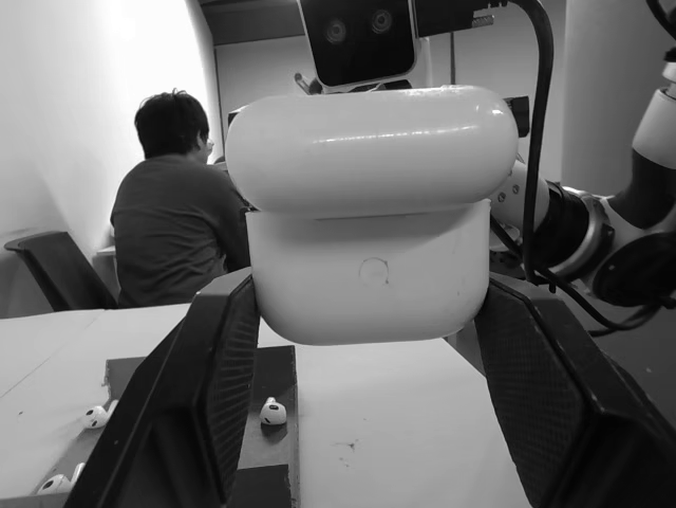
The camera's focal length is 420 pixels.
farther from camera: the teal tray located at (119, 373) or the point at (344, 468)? The teal tray located at (119, 373).
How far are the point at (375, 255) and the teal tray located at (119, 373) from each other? 0.317 m.
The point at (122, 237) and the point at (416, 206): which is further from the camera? The point at (122, 237).
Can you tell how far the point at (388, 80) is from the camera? 0.165 m.
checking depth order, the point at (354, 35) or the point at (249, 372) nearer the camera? The point at (249, 372).
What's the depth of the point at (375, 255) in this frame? 0.085 m.
